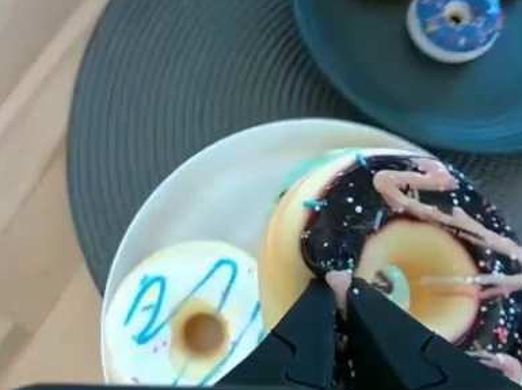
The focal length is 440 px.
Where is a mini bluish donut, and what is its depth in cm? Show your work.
Pixel: (456, 18)
Opposite edges: (407, 15), (500, 29)
Span in the image = √((500 - 407)² + (29 - 15)²) = 94 px
Real span ≈ 5.3 cm
Depth = focal length · real span / span in the image = 440 · 5.3 / 94 = 24.8 cm
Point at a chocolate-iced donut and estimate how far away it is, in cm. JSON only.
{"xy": [385, 213], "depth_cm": 10.5}
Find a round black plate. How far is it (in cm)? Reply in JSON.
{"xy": [503, 103], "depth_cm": 24.5}
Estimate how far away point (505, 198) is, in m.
0.24
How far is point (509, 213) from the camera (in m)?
0.24
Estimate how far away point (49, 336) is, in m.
0.21
